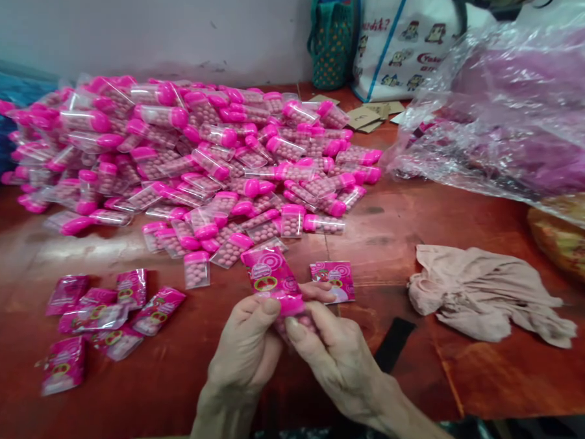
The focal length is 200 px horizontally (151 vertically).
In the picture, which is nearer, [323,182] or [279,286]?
[279,286]

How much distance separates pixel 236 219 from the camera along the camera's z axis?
0.374 m

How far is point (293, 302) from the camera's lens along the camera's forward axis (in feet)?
0.569

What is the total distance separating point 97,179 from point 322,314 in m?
0.458

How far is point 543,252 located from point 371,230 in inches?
10.09

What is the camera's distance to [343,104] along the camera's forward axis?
52.1cm

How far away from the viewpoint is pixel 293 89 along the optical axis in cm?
58.3

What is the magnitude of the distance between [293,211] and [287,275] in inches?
7.19

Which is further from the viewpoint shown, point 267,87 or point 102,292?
point 267,87

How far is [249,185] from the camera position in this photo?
0.336 m

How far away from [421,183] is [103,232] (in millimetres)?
605

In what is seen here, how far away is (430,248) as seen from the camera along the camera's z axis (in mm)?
305

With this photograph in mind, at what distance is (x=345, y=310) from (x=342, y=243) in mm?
125

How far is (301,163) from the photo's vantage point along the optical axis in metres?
0.364

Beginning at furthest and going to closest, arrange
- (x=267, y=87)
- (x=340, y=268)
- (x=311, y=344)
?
(x=267, y=87) → (x=340, y=268) → (x=311, y=344)

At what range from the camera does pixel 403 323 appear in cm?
26.1

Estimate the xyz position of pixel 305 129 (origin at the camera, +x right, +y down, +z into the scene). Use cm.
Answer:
(2.4, -21.7, 36.9)

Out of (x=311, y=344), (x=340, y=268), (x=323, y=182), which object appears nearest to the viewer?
(x=311, y=344)

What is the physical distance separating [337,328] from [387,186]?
32.3cm

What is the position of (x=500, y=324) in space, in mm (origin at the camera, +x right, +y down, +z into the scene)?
(249, 167, 230)

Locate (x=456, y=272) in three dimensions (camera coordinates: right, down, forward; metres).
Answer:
(0.229, 0.098, 0.273)

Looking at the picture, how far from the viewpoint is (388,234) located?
328 mm
